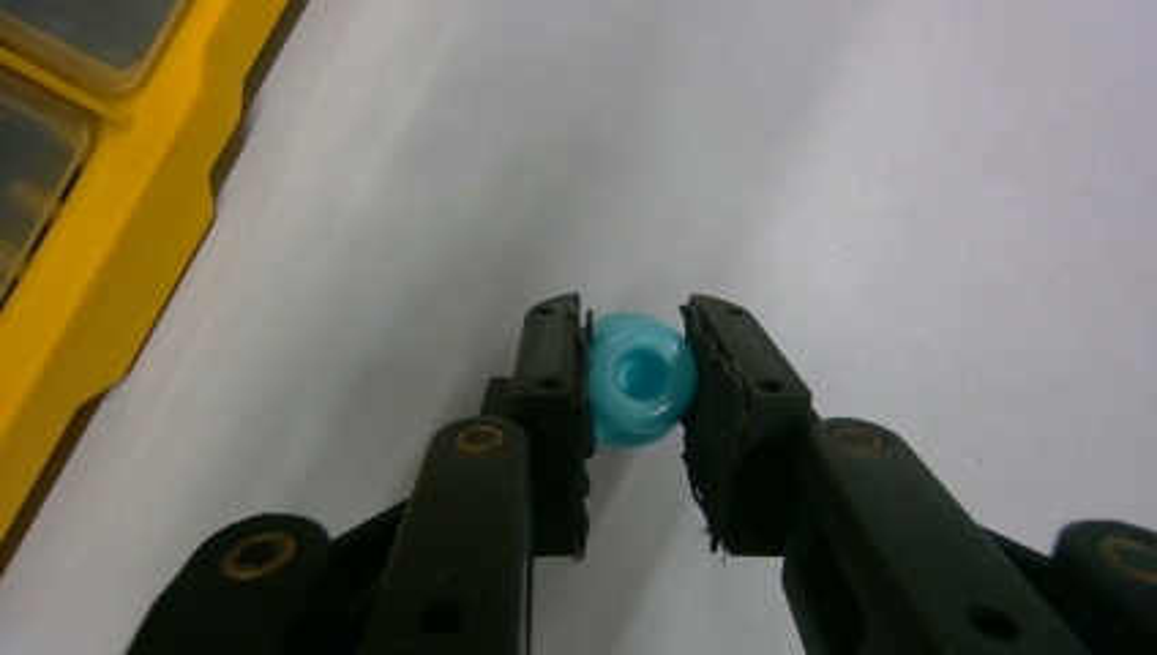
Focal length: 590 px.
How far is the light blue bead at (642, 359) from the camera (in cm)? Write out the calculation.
Actual size: about 2.1 cm
Edge pixels: (642, 315), (642, 443)
Apparent size = 443 - 315 = 128 px
Depth = focal length * actual size / apparent size = 590 * 2.1 / 128 = 9.7 cm
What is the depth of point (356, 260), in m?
0.15
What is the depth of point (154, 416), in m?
0.15
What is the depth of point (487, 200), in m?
0.15
